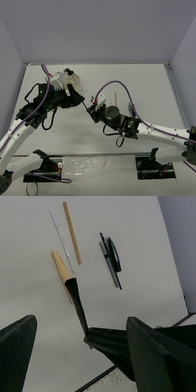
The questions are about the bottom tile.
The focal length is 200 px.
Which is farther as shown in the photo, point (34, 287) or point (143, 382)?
point (34, 287)

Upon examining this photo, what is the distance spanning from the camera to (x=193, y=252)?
751 millimetres

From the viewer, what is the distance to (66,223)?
474 millimetres

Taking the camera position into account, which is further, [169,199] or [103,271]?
[169,199]

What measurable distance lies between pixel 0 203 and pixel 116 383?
485 mm

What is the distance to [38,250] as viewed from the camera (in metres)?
0.42

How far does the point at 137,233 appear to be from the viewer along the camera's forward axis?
634 millimetres

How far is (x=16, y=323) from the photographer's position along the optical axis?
12.2 cm

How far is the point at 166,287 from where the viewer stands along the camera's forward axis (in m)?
0.70

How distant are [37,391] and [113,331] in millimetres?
273

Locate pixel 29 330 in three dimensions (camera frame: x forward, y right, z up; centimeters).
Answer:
(13.5, -4.7, -2.5)

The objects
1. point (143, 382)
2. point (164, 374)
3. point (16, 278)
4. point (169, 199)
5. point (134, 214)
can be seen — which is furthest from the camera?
point (169, 199)

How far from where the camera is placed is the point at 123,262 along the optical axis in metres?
0.58

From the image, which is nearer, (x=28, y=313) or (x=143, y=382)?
(x=143, y=382)

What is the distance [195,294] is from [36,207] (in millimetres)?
647

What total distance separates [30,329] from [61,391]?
1.095 feet

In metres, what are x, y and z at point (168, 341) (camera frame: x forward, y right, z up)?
(0.096, 0.033, -0.022)

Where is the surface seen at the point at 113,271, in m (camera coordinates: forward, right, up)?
(0.546, 0.042, 0.060)

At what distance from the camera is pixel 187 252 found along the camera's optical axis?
76.9 cm

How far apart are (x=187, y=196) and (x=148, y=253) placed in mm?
266

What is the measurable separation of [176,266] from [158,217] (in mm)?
210

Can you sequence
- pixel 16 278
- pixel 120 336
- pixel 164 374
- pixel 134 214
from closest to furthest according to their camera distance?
pixel 164 374
pixel 120 336
pixel 16 278
pixel 134 214

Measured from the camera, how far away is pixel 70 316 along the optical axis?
1.475 ft
